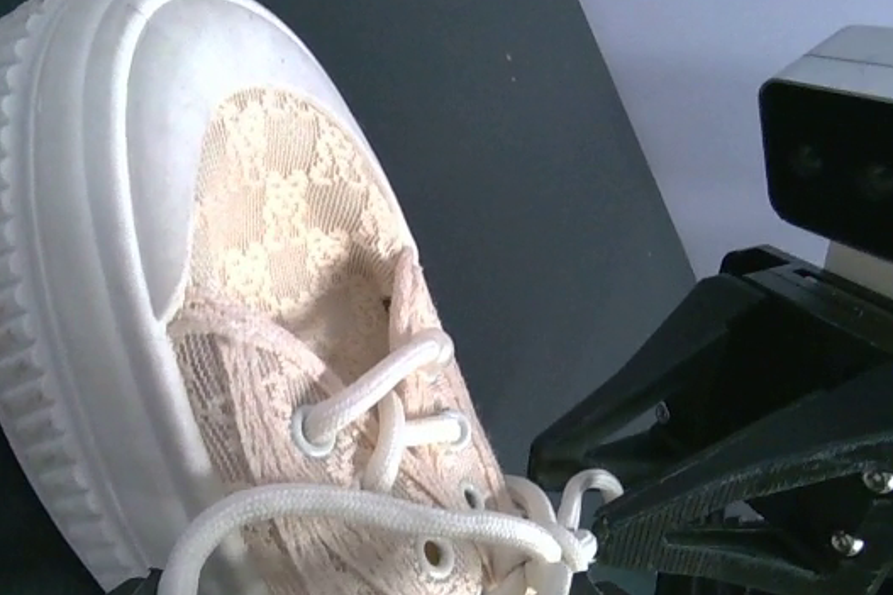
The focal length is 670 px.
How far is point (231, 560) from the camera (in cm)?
9.4
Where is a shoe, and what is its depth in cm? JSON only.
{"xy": [214, 348], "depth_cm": 9.9}
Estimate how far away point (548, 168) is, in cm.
37.4
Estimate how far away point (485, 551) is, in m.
0.12
